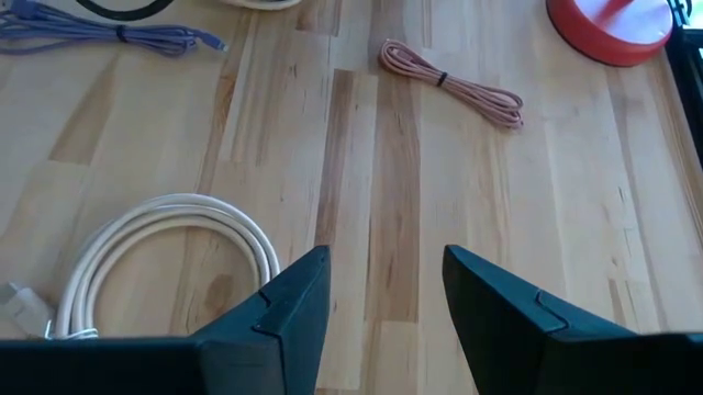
pixel <166, 161>-to-pixel <524, 35> depth gap: 118 mm
the coil near <177, 247> observed depth: 273 mm
line length pixel <196, 106> to the coil near <177, 247>: 127 mm
closer to camera (pixel <540, 98> vs pixel <112, 144>): Pixel <112, 144>
lens-to-pixel <196, 106> distance: 315 mm
distance from camera to pixel <391, 255>: 298 mm
Euclidean distance pixel <559, 218> to pixel <524, 35>: 223 mm
